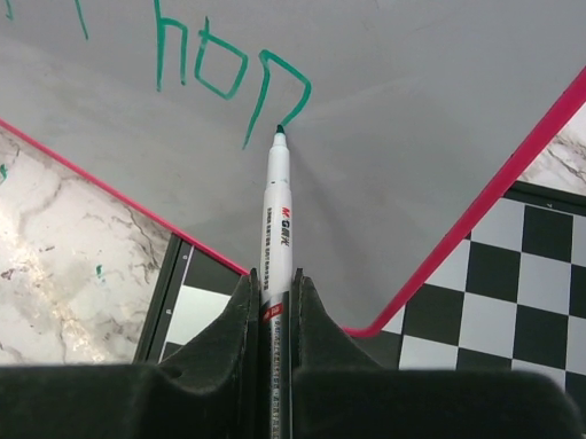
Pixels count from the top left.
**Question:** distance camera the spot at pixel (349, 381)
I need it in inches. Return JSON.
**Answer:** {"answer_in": 1.3}

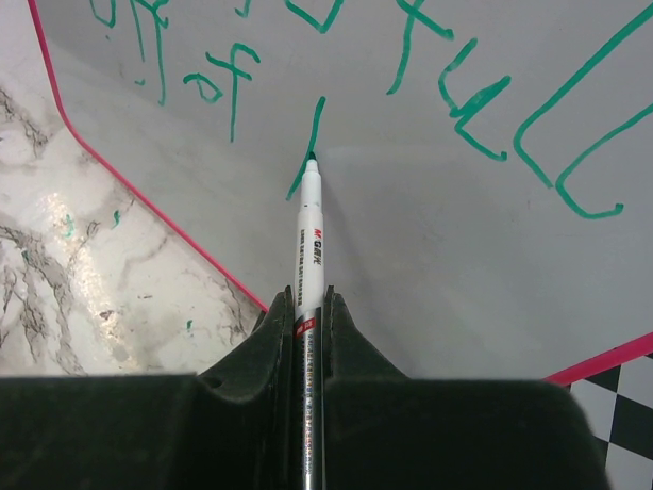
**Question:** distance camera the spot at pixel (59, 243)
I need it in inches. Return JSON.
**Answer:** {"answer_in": 12.5}

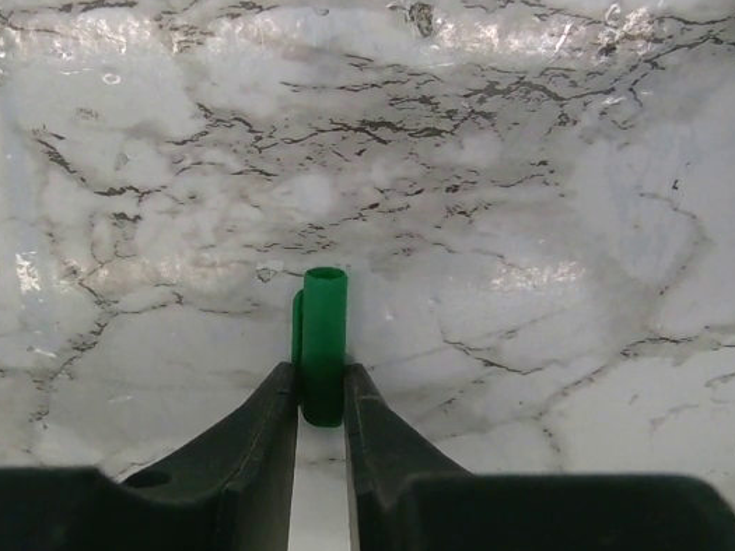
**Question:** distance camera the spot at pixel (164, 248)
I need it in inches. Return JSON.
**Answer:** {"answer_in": 5.4}

